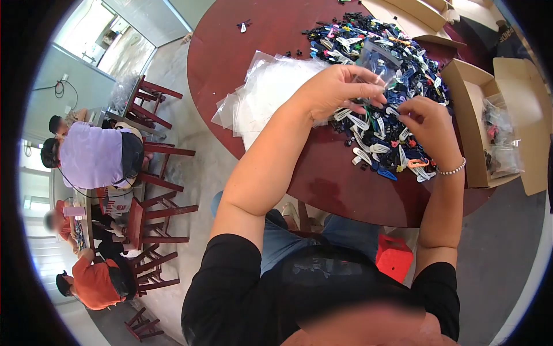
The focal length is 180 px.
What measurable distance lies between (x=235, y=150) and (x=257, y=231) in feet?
0.550

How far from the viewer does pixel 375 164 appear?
1.019 feet

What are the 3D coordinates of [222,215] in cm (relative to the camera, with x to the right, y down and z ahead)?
(-11.7, 7.0, 27.7)

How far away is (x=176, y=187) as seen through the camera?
1.272m

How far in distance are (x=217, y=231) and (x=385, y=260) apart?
0.918 m

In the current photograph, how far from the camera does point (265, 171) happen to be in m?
0.262

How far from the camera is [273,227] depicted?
643 millimetres

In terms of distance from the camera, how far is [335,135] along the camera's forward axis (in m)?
0.327

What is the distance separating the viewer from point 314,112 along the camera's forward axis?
0.793ft

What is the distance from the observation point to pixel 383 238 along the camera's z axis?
96.8cm

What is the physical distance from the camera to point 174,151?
45.06 inches

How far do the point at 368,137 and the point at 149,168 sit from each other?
5.599 feet

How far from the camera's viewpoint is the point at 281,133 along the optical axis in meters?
0.249

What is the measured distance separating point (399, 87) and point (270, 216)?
726 millimetres

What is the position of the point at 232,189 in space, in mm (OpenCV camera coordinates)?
(-97, 26, 279)

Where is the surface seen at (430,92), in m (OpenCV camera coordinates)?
(0.319, -0.187, 0.281)
